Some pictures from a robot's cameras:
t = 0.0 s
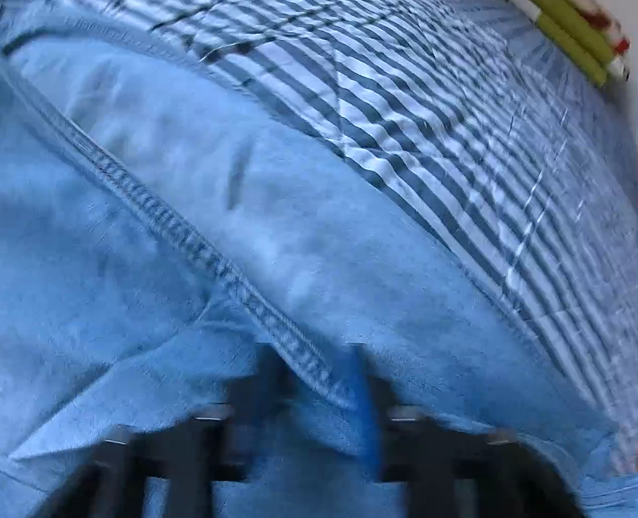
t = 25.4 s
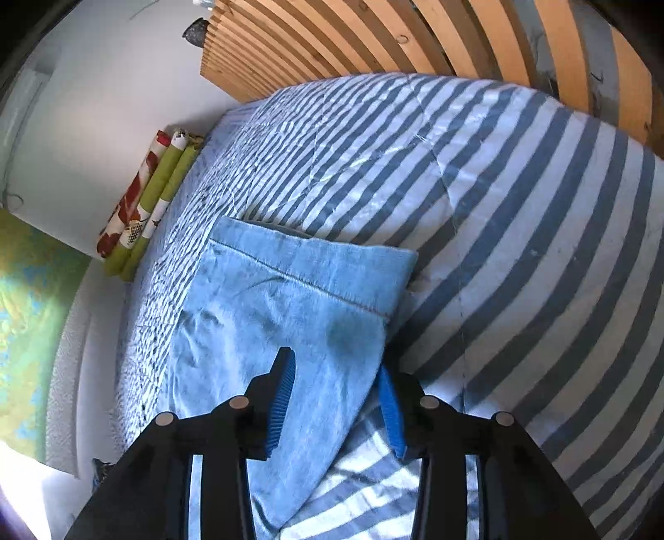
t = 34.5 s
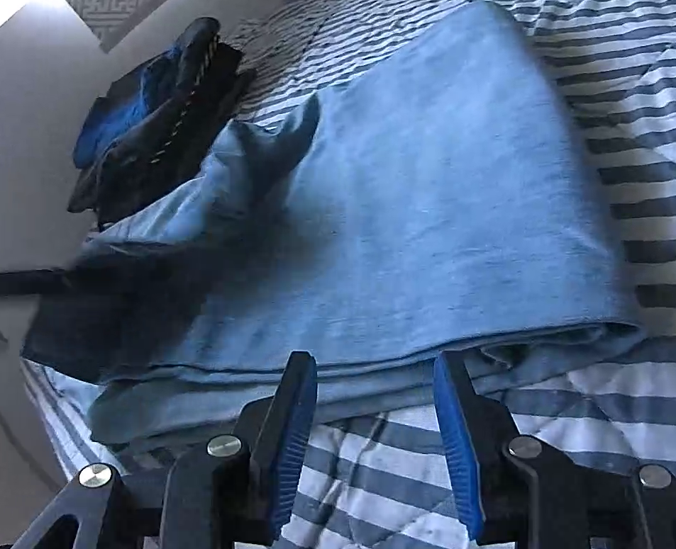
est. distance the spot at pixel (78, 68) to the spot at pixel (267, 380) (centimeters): 77.8
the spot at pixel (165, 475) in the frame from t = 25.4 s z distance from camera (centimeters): 4.3
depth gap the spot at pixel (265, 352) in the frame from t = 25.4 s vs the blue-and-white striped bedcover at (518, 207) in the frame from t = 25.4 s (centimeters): 7.2
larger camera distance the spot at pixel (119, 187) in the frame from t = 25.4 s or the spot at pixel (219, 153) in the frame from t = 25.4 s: spot at pixel (119, 187) in the frame from t = 25.4 s
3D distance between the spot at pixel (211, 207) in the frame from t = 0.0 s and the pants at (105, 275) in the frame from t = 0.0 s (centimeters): 4.9
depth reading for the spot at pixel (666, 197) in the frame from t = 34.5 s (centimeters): 15.5
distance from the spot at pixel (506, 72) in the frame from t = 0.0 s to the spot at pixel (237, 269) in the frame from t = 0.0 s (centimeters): 37.7
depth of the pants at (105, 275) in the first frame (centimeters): 10.0
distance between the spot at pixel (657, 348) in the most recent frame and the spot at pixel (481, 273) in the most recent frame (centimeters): 7.5
